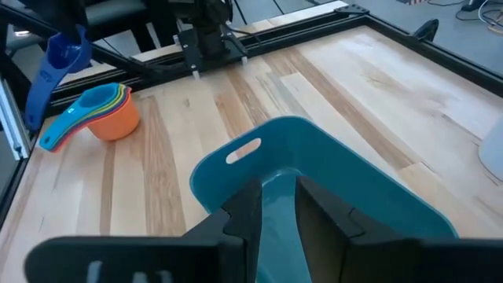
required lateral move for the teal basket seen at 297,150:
Right.
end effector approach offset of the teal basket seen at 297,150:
0.192 m.
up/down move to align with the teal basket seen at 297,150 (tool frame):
0.062 m down.
